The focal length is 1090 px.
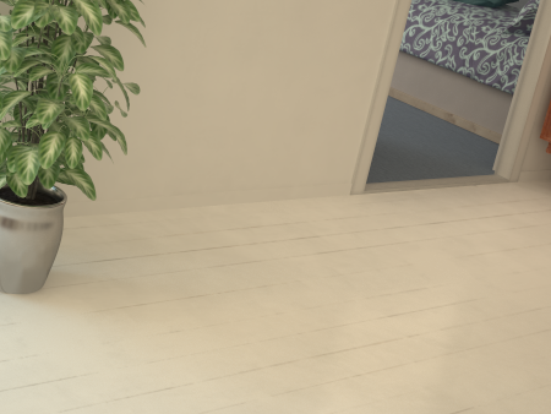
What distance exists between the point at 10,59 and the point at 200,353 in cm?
75

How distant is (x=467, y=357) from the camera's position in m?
2.68

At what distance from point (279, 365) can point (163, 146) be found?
0.91 m

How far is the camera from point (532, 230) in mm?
3757

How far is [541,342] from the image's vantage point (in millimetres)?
2863

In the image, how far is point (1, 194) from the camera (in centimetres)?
247

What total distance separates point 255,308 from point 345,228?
0.76 metres

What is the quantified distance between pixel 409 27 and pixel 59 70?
3193 mm

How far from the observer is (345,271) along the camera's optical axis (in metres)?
3.04

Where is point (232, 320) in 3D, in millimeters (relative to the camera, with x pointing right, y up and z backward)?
(-103, -266, -2588)

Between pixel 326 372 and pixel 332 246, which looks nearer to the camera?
pixel 326 372

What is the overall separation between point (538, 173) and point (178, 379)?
2.53 m

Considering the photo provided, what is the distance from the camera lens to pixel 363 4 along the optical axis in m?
3.39

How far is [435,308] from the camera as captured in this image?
2.93m

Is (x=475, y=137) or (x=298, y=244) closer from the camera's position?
(x=298, y=244)

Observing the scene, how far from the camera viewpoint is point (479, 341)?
2.78 m

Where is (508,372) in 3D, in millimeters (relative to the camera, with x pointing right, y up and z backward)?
(562, -398, -2644)

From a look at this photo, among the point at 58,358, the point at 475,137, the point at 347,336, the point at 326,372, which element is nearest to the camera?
the point at 58,358

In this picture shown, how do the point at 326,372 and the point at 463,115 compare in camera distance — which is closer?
the point at 326,372

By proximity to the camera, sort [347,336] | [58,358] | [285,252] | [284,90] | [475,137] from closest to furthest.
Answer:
[58,358]
[347,336]
[285,252]
[284,90]
[475,137]

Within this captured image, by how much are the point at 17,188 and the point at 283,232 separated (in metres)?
1.05

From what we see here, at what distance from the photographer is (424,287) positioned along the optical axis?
10.0 feet

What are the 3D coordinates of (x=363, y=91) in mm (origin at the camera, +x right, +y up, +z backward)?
(287, 380, -3546)
